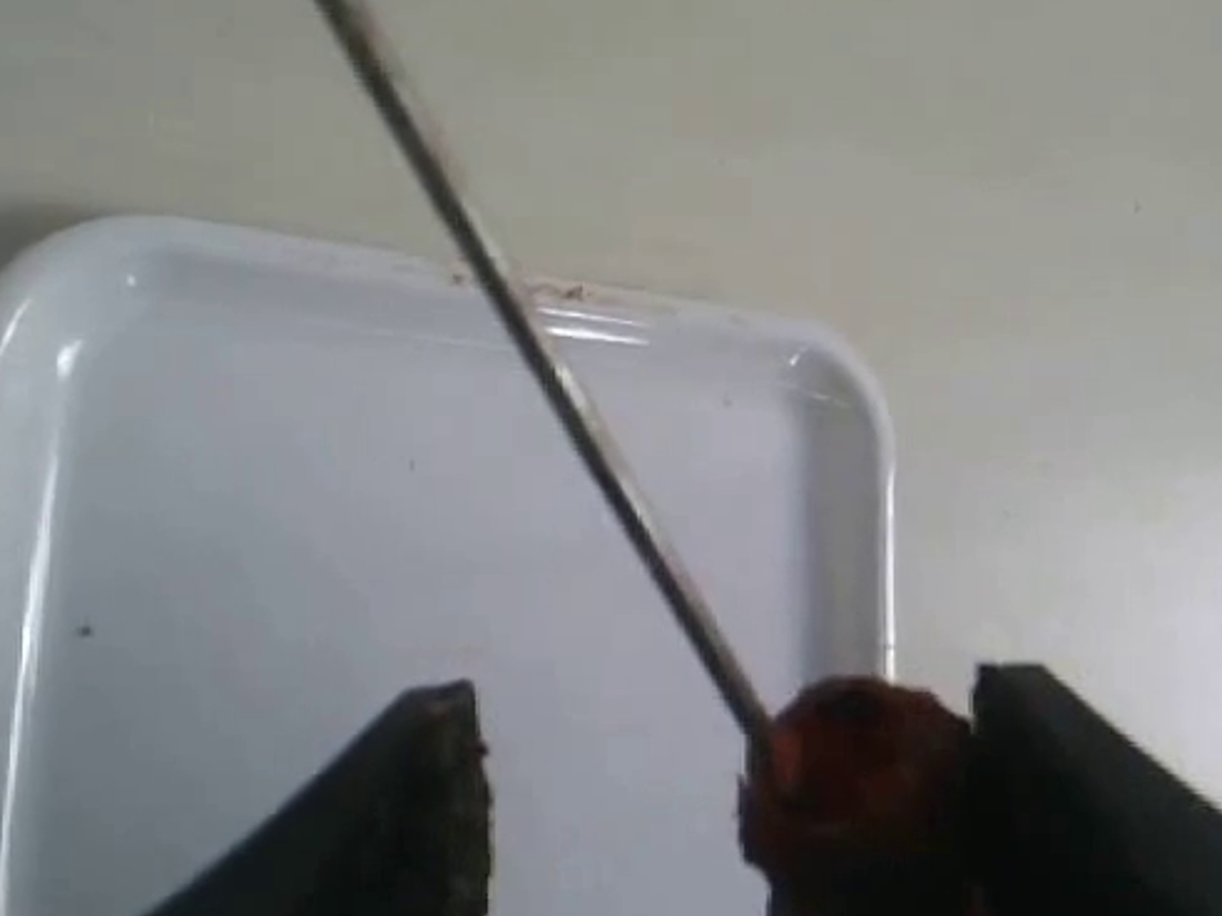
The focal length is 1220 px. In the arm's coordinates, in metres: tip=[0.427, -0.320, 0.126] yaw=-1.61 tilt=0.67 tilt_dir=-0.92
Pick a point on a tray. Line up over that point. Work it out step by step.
Tray: pixel (267, 489)
Spot straight below the gripper: (724, 766)
Gap right in the image ≈ -0.013 m
Gap up in the image ≈ 0.029 m
Image right, in the arm's axes = (cos(yaw), sin(yaw)) = (cos(-1.61), sin(-1.61)) = (-0.039, -0.999)
Image up, in the arm's axes = (-sin(yaw), cos(yaw)) = (0.999, -0.039)
Move = gap right * image right + gap up * image up = -0.013 * (-0.039, -0.999) + 0.029 * (0.999, -0.039) = (0.029, 0.012) m
Goal = tip + move = (0.427, -0.320) + (0.029, 0.012) = (0.456, -0.308) m
Distance to move = sqrt(0.029^2 + 0.012^2) = 0.031 m
Lined up to begin with (within 0.02 m)? 0.031 >= 0.02, so no
